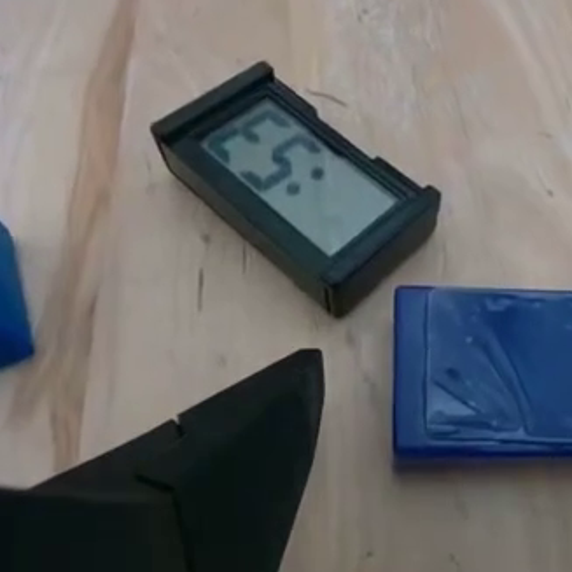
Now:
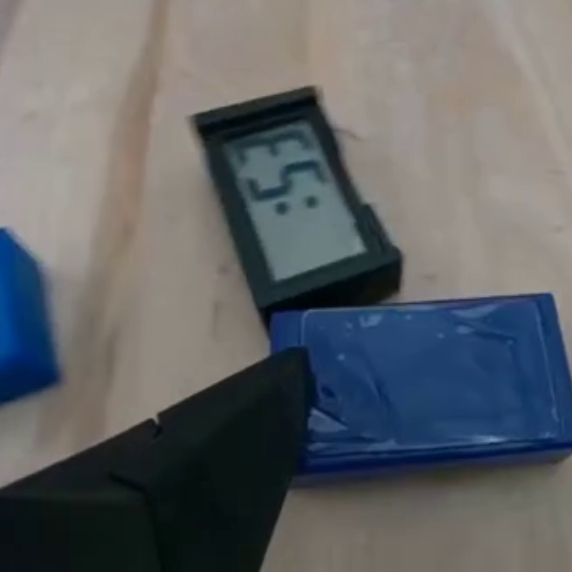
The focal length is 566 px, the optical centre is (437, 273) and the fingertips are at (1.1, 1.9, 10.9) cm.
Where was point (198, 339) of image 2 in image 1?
[182, 309]
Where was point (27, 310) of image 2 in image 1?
out of view
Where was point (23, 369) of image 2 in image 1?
out of view
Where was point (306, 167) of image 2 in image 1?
[294, 142]
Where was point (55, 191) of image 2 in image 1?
[22, 157]
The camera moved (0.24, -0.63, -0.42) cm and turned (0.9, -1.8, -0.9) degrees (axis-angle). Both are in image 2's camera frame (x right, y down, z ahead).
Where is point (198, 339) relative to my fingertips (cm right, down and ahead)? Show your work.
Match in image 1: (182, 309)
Lens distortion: small
Without the rotation = (182, 309) rotated by (-0.9, 1.8, 0.9) degrees = (202, 314)
Shift in y = 314 - 339 = -25 px
Pixels from centre = 314 - 273 = 41 px
Depth = (focal length · move down - pixels from centre · move ahead) / shift = (566 · (-0.63) - 41 · (-0.42)) / (-25) = (-356.58 - (-17.22)) / (-25) = -339.36 / (-25) = 13.6 cm
Right of the camera = (x - centre x) · depth / focal length = (198 - 437) · 13.6 / 566 = -5.7 cm
Down from the camera = (y - centre y) · depth / focal length = (339 - 273) · 13.6 / 566 = 1.6 cm
Offset = (right, down, depth) - fingertips = (-5.7, 1.6, 13.6) - (1.1, 1.9, 10.9) = (-6.8, -0.3, 2.7) cm
Between the fingers? no
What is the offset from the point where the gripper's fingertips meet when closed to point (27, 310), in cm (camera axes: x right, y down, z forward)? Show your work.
Match in image 1: out of view, so can't triangulate
Depth by eye ≈ 12.0 cm
Right of the camera = (x - centre x) · depth / focal length = (27 - 437) · 12.0 / 566 = -8.7 cm
Down from the camera = (y - centre y) · depth / focal length = (310 - 273) · 12.0 / 566 = 0.8 cm
Offset = (right, down, depth) - fingertips = (-8.7, 0.8, 12.0) - (1.1, 1.9, 10.9) = (-9.8, -1.1, 1.1) cm
Between the fingers? no
